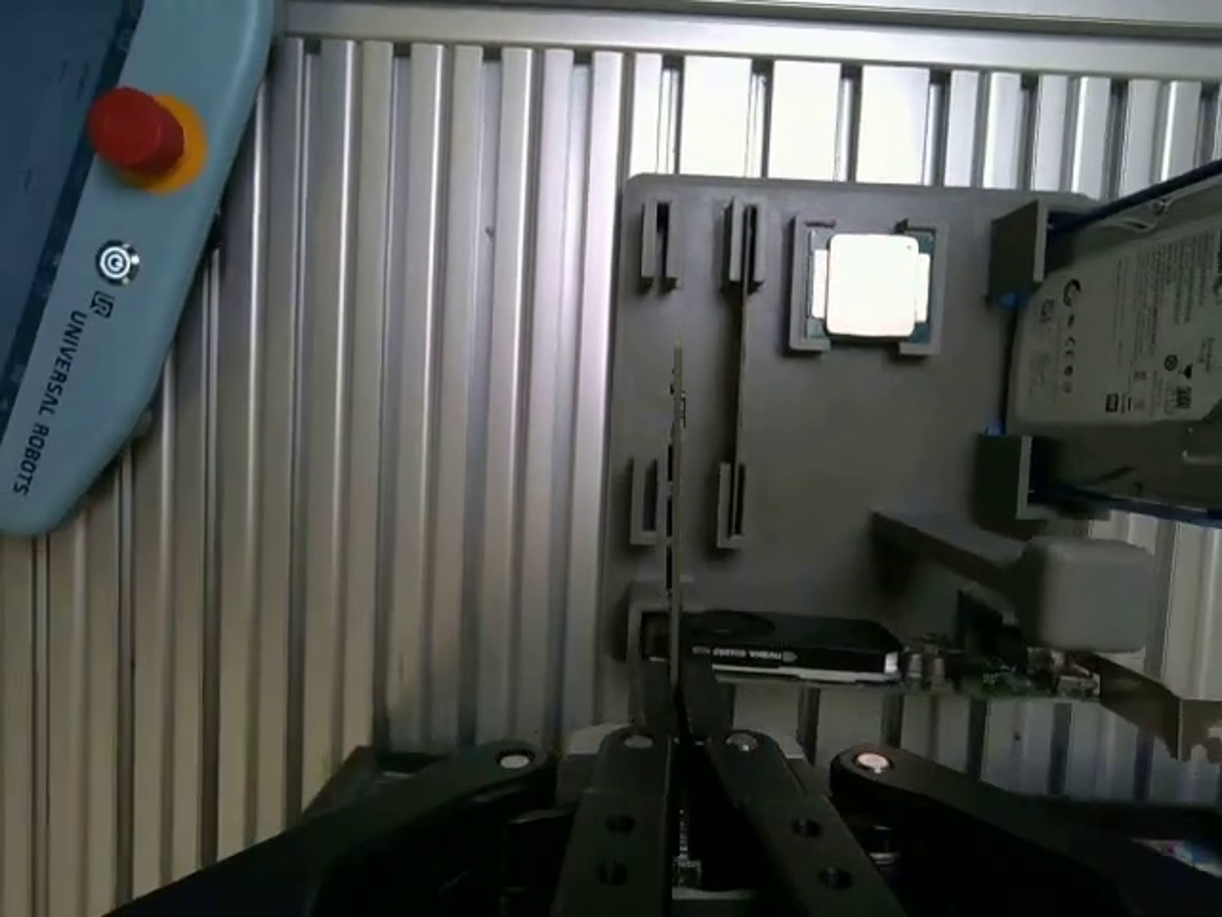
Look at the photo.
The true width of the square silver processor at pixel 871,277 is 4.9 centimeters.
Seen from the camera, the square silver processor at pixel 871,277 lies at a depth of 31.4 centimeters.
